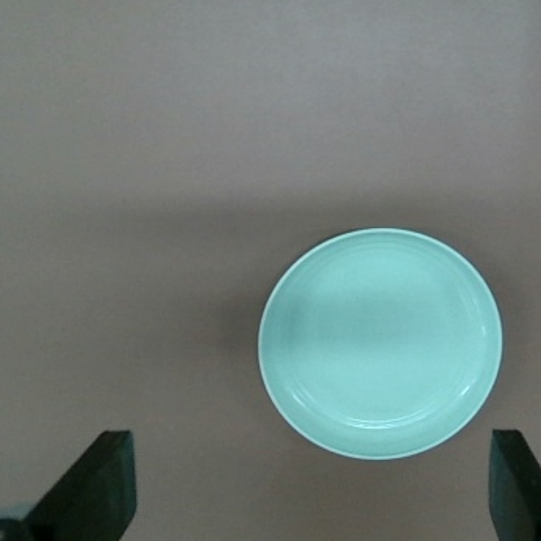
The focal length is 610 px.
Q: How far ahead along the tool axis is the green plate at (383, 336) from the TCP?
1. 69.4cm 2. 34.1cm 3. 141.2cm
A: 2.
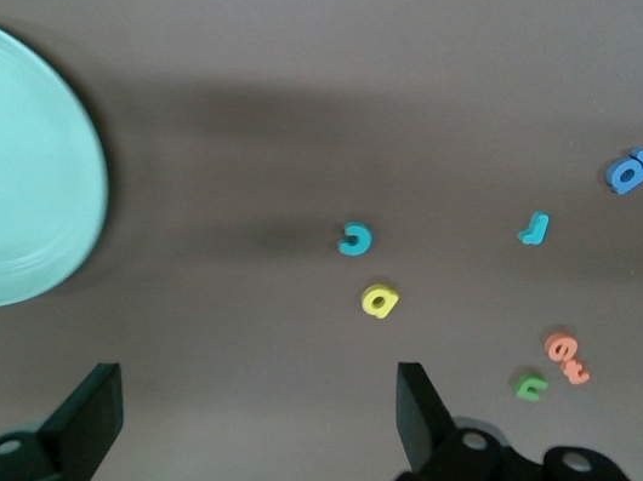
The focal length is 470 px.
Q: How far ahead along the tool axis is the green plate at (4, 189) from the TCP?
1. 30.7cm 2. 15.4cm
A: 2.
